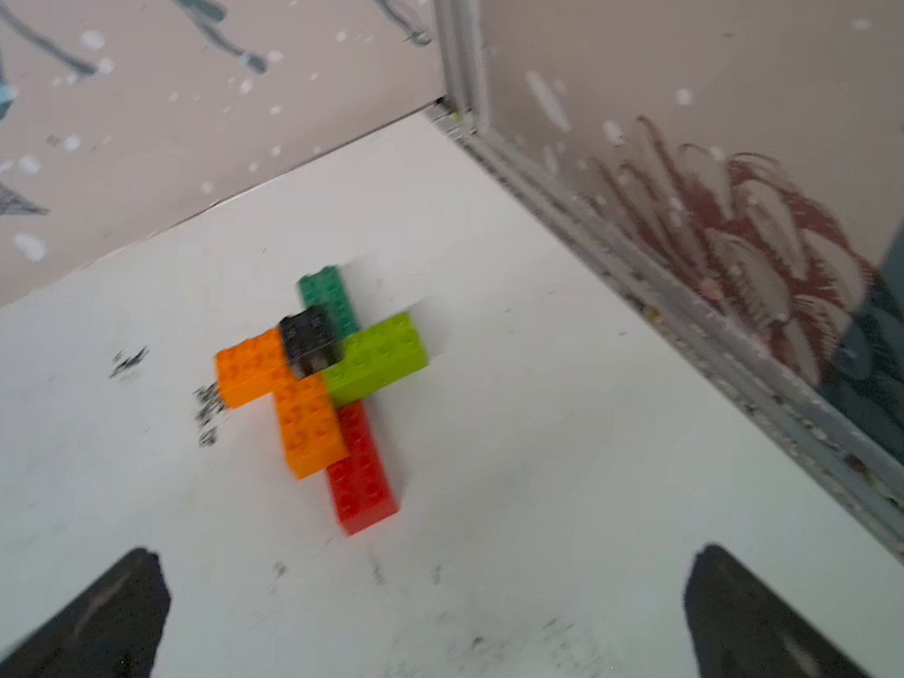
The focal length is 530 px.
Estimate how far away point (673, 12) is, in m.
0.305
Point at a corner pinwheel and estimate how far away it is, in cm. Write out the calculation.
Location: (321, 394)
Edges: (284, 454), (416, 329)
Apparent size = √((416 − 284)² + (454 − 329)²) = 182 px
Actual size ≈ 10.2 cm
Depth = focal length × actual size ÷ apparent size = 530 × 10.2 ÷ 182 = 29.7 cm
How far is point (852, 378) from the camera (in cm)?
31.7
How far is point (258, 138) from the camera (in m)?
0.547
